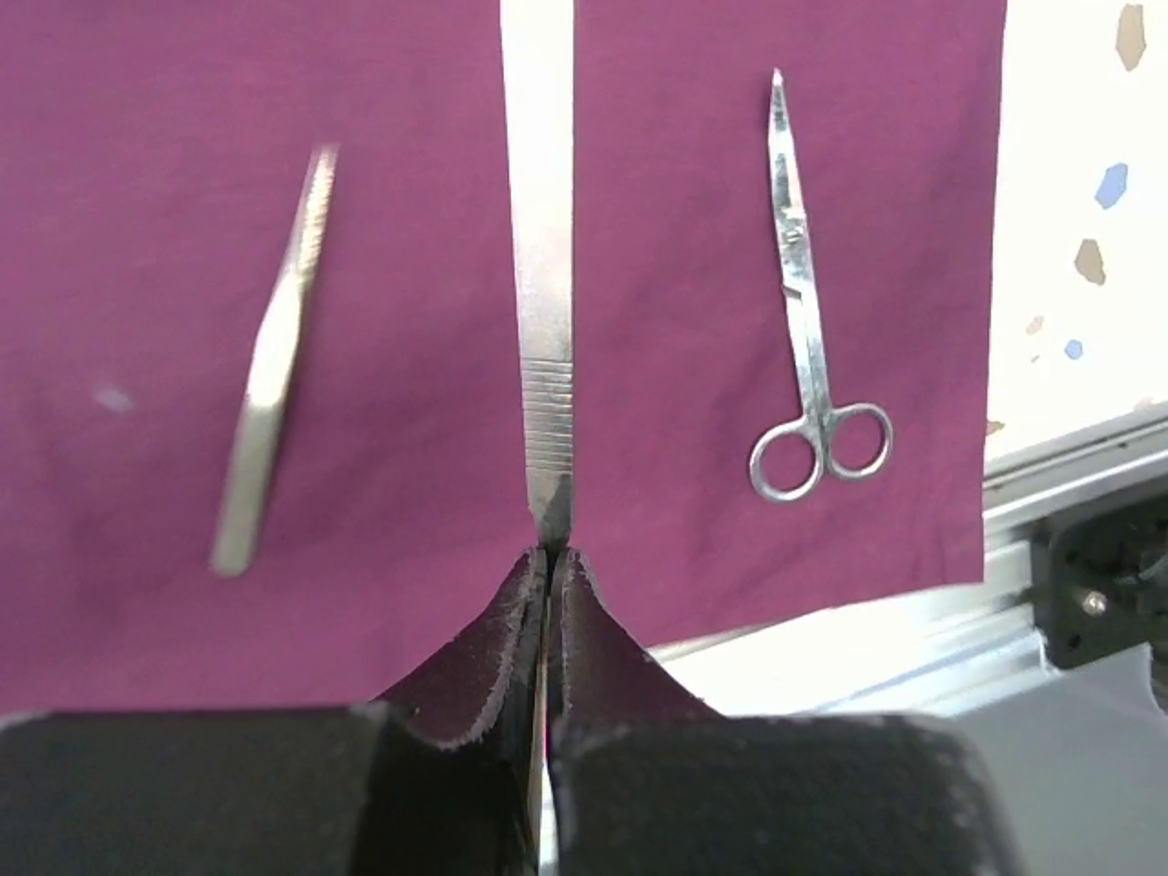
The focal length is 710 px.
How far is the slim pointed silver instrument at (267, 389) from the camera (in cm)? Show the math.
Physical size ≈ 13.2 cm
Edges: (227, 576), (320, 148)
Apparent size = √((320 − 227)² + (576 − 148)²) = 438 px
Depth = focal length × physical size ÷ apparent size = 710 × 13.2 ÷ 438 = 21.4 cm
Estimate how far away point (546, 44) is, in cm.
9.8
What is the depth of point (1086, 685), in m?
0.306
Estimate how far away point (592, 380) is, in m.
0.227
